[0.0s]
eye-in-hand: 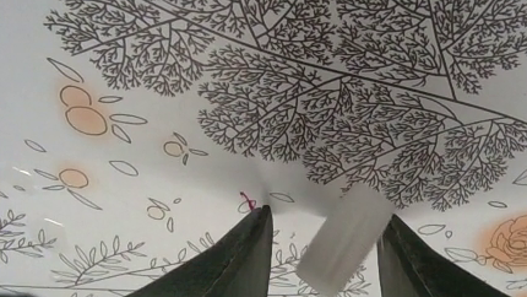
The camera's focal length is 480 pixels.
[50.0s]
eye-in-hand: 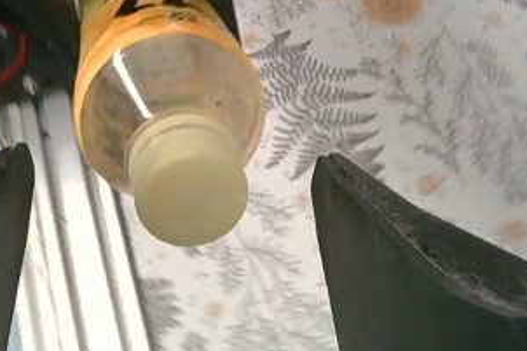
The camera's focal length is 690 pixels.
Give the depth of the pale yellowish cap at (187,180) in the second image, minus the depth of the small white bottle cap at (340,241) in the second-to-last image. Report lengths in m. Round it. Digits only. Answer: 0.04
